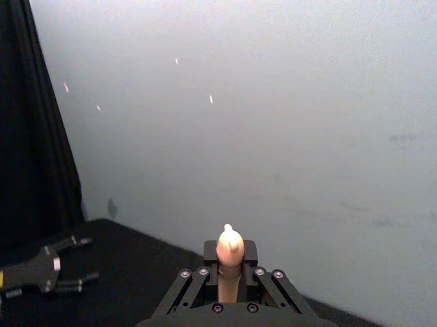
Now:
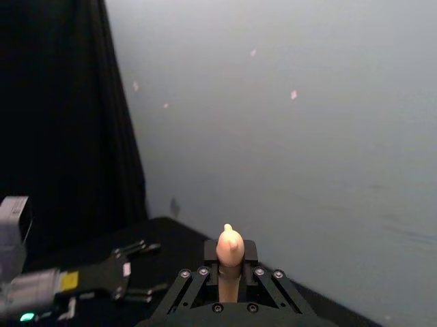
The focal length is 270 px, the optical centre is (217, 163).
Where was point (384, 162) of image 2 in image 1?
[282, 155]
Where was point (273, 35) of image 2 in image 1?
[193, 45]
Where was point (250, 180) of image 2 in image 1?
[181, 176]
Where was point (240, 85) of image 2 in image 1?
[167, 89]
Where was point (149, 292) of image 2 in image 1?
[79, 282]
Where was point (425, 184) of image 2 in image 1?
[310, 171]
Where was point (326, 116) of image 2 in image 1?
[238, 118]
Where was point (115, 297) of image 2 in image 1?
[45, 290]
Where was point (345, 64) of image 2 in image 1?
[250, 74]
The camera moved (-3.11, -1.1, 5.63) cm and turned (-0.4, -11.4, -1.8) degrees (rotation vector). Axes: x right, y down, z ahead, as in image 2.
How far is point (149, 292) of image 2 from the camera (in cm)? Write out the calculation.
Same point in image 1: (79, 282)
Lens distortion: small
Without the rotation = (79, 282) rotated by (0.4, 11.4, 1.8) degrees = (138, 268)
Parallax in y = 268 - 292 = -24 px
Pixels from centre = 268 - 163 = 105 px
Depth = (focal length · move down - pixels from centre · move ahead) / parallax = (270 · (-1.1) - 105 · 5.63) / (-24) = (-297 - 591.15) / (-24) = -888.15 / (-24) = 37.0 cm
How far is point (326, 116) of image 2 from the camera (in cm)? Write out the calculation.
Same point in image 1: (238, 118)
Lens distortion: small
Without the rotation = (238, 118) rotated by (0.4, 11.4, 1.8) degrees = (295, 116)
Parallax in x = 295 - 326 = -31 px
Pixels from centre = 295 - 217 = 78 px
Depth = (focal length · move right - pixels from centre · move ahead) / parallax = (270 · (-3.11) - 78 · 5.63) / (-31) = (-839.7 - 439.14) / (-31) = -1278.84 / (-31) = 41.3 cm
